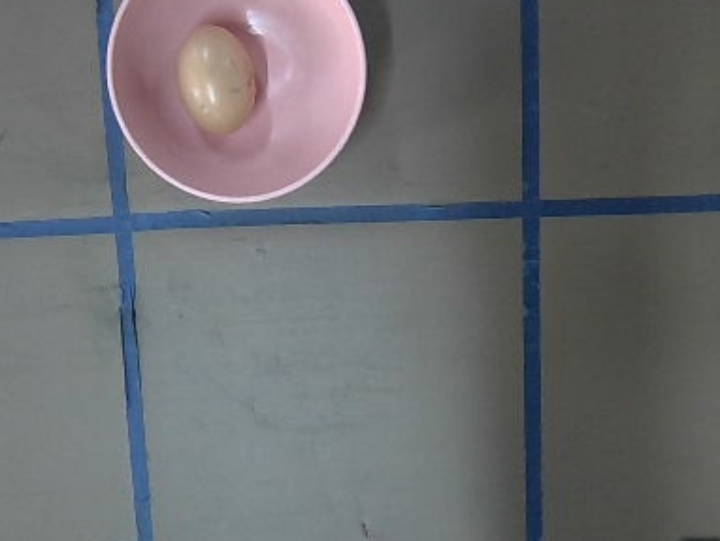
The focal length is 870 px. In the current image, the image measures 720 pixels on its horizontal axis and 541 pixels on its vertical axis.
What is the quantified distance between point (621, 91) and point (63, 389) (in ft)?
1.220

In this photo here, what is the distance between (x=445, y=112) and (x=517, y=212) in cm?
7.0

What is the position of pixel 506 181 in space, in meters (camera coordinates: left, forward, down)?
(-0.083, 0.499, -0.051)

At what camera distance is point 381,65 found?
0.491m

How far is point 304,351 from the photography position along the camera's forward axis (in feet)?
1.706

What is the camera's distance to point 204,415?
52.9 cm

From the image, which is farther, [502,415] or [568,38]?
[502,415]

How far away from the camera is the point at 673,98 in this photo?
1.599 feet

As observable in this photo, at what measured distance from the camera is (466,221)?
0.503m

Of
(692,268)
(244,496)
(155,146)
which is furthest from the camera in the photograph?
(244,496)

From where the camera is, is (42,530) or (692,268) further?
(42,530)

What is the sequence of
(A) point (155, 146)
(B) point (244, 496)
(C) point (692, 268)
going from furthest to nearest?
(B) point (244, 496) → (C) point (692, 268) → (A) point (155, 146)

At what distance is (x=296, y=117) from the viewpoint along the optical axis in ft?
1.590

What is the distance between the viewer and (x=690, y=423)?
51.8 centimetres

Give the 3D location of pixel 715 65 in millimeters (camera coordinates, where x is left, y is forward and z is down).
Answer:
(-196, 483, -114)

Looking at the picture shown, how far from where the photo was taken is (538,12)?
48.3cm

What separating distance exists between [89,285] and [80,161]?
0.244ft

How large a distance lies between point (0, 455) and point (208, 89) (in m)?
0.267

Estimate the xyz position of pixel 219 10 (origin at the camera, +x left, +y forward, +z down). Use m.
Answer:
(0.077, 0.475, -0.143)

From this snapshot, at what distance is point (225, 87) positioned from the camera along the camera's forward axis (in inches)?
18.07

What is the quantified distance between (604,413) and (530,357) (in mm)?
55

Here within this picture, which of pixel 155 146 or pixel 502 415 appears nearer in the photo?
pixel 155 146

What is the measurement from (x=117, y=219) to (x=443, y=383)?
0.216 meters
